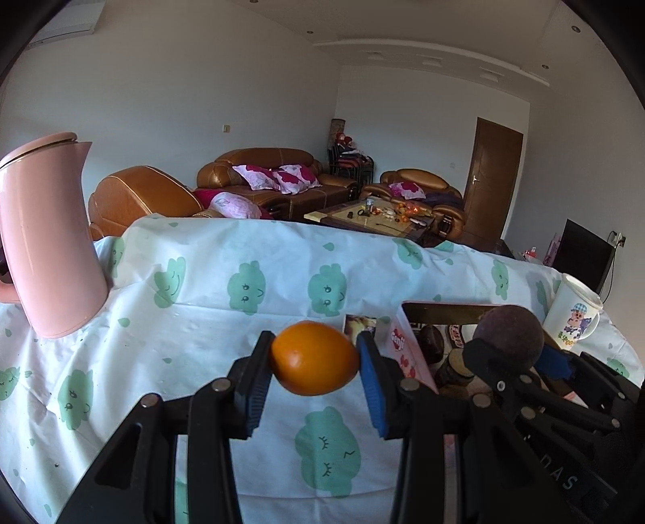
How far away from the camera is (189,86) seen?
166.5 centimetres

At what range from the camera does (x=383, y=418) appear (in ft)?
0.22

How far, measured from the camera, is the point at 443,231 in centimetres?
299.0

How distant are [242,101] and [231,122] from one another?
1.048 feet

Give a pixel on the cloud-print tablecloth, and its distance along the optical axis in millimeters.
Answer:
[202, 306], 250 millimeters

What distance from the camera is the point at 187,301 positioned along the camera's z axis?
25.1cm

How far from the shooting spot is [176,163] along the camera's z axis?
1983 millimetres

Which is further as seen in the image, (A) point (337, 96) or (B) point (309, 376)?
(A) point (337, 96)

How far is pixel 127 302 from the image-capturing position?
0.20 meters

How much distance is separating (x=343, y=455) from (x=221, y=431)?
0.12 meters

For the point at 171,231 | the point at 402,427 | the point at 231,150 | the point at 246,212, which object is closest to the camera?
the point at 402,427

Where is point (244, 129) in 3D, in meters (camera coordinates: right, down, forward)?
(-0.866, -1.779, 2.524)

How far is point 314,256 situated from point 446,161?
4335 millimetres

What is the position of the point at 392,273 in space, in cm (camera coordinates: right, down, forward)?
(9.6, -0.3, 29.8)

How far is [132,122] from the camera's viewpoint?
4.508ft

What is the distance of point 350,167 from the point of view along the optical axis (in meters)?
3.77

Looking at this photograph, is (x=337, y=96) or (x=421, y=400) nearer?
(x=421, y=400)

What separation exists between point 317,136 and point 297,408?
4.39 meters
